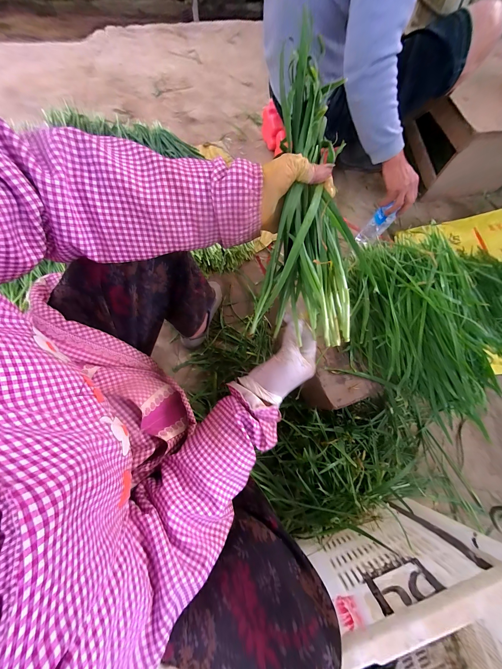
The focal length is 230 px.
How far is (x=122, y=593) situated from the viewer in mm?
189

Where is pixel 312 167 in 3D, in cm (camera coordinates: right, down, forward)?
(7.2, -19.5, 26.9)

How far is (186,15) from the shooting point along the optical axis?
1.408 metres

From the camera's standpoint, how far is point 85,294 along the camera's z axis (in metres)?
0.314

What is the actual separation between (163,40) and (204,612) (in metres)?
2.076

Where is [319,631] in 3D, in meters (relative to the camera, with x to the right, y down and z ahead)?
(0.068, 0.294, 0.227)

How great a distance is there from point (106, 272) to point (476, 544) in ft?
2.277

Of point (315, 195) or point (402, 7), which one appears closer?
point (315, 195)

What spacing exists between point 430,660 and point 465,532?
1.340 ft

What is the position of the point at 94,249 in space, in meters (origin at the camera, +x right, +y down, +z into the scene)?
(-0.174, -0.095, 0.256)

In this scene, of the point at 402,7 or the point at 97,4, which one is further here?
the point at 97,4

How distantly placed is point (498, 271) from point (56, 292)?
4.051 ft

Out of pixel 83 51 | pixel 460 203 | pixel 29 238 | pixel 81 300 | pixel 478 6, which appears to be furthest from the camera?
pixel 83 51

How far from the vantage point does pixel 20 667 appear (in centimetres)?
9.6

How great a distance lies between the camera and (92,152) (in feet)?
0.735

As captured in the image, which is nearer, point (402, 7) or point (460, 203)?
point (402, 7)

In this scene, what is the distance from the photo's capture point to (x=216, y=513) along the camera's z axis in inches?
10.31

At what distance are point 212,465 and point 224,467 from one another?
14 mm

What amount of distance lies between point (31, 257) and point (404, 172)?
0.799 m

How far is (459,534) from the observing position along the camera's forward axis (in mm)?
411

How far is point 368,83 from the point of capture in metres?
0.510

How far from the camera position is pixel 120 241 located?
25.8 cm

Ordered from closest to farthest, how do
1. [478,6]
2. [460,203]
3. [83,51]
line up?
[478,6]
[460,203]
[83,51]
